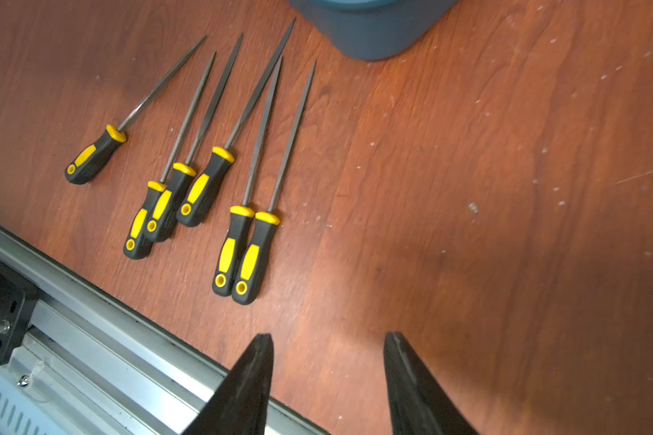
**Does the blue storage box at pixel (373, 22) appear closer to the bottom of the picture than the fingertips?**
no

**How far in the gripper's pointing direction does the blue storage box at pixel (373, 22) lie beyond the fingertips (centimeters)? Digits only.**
10.9

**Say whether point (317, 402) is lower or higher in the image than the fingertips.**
lower

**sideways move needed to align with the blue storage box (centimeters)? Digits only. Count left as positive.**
-2.1

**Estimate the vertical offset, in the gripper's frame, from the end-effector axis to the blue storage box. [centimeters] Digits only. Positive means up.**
+11.1

